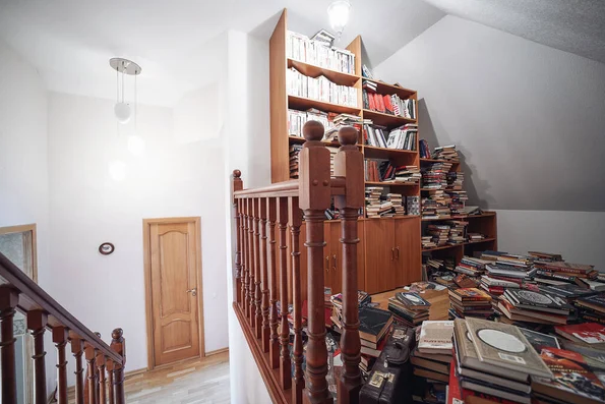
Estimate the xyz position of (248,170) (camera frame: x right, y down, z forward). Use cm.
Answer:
(-49, -28, 209)

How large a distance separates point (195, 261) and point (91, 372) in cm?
256

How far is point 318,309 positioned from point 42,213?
12.3ft

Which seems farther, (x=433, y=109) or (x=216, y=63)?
(x=433, y=109)

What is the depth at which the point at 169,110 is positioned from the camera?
3.55m

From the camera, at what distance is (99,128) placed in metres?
3.17

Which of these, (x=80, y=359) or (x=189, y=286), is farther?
(x=189, y=286)

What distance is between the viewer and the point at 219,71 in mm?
2628

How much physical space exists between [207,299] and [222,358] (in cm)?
97

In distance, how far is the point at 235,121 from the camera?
2038 millimetres

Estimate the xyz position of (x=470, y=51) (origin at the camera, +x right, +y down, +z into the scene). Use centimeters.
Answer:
(158, -142, 222)

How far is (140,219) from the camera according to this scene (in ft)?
11.2

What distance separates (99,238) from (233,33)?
3157mm

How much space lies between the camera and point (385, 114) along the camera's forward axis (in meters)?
2.42

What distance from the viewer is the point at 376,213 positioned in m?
2.33

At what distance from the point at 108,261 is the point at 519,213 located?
225 inches

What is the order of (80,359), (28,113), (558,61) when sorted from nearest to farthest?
(80,359) → (558,61) → (28,113)

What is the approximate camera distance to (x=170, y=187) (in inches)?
141

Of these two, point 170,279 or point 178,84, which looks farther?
point 170,279

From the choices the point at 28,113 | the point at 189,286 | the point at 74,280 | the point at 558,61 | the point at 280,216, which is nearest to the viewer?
the point at 280,216

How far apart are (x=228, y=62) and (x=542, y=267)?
3.06m

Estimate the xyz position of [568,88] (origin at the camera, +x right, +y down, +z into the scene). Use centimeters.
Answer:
(229, -98, 202)

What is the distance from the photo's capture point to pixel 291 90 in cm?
199
